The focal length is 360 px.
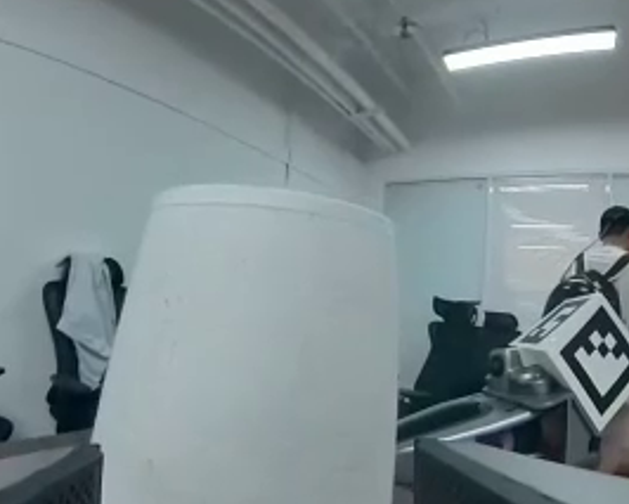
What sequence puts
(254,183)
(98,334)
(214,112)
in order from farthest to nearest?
1. (254,183)
2. (214,112)
3. (98,334)

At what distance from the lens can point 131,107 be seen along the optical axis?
1.824 metres

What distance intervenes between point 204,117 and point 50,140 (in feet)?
3.438

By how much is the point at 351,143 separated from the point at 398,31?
1.681 m

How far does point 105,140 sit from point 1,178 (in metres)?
0.592

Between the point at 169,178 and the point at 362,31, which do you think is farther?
the point at 362,31

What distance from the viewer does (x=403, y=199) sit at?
3829 millimetres

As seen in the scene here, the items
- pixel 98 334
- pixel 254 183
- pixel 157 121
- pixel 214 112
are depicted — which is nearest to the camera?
pixel 98 334

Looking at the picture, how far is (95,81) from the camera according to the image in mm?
1642

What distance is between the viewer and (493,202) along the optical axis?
3.354 meters

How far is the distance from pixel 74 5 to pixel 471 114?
356.8cm

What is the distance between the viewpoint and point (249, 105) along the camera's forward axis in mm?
2628

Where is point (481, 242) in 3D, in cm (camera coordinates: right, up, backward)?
(160.3, 9.9, -336.1)

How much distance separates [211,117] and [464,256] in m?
2.603

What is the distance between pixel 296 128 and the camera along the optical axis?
3.111 m

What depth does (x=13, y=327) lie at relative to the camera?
1.287 metres

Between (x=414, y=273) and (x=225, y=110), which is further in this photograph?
(x=414, y=273)

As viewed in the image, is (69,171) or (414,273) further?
(414,273)

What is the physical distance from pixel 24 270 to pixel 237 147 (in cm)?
164.4

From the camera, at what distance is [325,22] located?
2995mm

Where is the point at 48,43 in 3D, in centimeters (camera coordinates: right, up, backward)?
(-134.1, 112.5, -141.3)

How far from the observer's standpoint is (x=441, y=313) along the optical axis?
255.6 centimetres

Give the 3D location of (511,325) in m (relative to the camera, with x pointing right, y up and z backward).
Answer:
(1.662, -0.592, -2.836)
